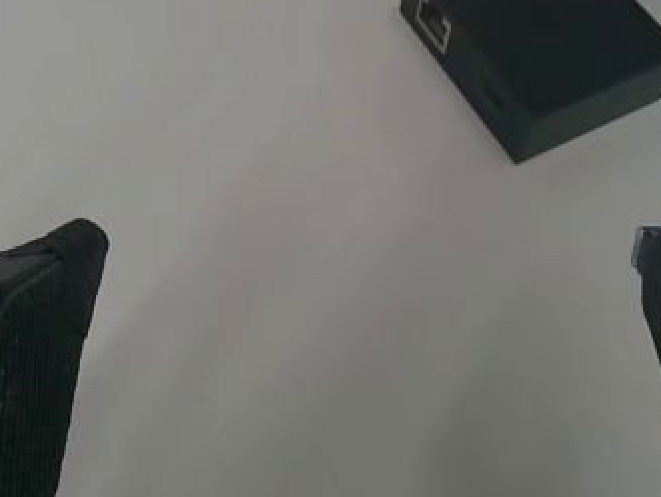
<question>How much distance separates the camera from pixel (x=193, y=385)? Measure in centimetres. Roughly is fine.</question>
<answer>~16 cm.</answer>
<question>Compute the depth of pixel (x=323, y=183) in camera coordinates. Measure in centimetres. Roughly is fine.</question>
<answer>~19 cm.</answer>
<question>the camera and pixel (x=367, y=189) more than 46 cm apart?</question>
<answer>No.</answer>
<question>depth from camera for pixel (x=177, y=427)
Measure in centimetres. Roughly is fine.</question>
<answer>~16 cm.</answer>
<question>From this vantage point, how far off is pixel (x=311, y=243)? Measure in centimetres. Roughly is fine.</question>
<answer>~18 cm.</answer>
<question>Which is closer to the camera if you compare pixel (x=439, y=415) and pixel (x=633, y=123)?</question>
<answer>Pixel (x=439, y=415).</answer>
